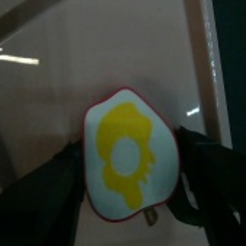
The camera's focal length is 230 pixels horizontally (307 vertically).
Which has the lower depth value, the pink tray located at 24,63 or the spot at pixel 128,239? pink tray located at 24,63
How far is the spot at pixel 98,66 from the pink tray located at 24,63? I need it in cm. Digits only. 4.5
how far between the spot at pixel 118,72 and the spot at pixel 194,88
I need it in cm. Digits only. 5.2
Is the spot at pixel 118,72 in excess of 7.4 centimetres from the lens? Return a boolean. True
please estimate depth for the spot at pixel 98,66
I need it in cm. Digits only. 14.5
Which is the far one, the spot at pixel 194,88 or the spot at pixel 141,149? spot at pixel 194,88
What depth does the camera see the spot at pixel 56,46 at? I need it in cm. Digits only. 13.9
